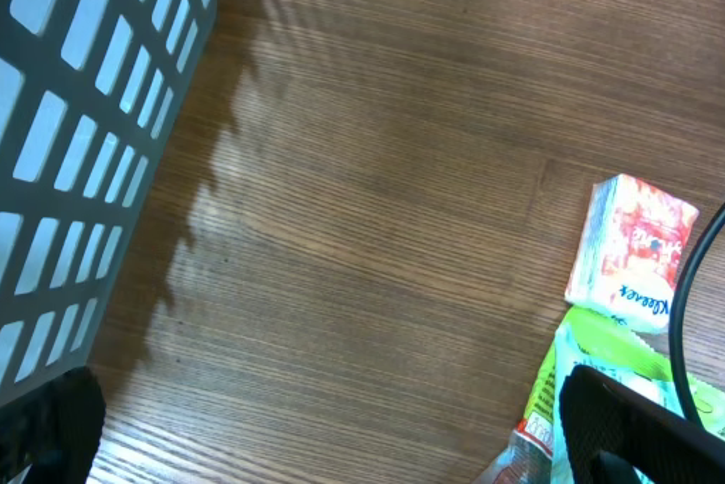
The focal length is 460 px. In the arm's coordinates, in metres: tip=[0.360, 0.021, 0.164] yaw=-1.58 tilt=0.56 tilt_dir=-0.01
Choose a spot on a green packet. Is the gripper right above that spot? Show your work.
Green packet: pixel (593, 342)
Where the gripper would land: (332, 318)
Offset right in the picture ≈ 0.147 m
Offset up in the picture ≈ -0.012 m
Picture right, in the arm's axes = (cos(yaw), sin(yaw)) = (cos(-1.58), sin(-1.58)) = (-0.009, -1.000)
Picture up, in the arm's axes = (-sin(yaw), cos(yaw)) = (1.000, -0.009)
Move = offset right × picture right + offset up × picture up = 0.147 × (-0.009, -1.000) + (-0.012) × (1.000, -0.009) = (-0.013, -0.147) m
Target = tip + move = (0.360, 0.021) + (-0.013, -0.147) = (0.347, -0.126) m
Distance to move = √((-0.013)² + (-0.147)²) = 0.148 m
Lined up (within 0.02 m)? 0.148 ≥ 0.02, so no
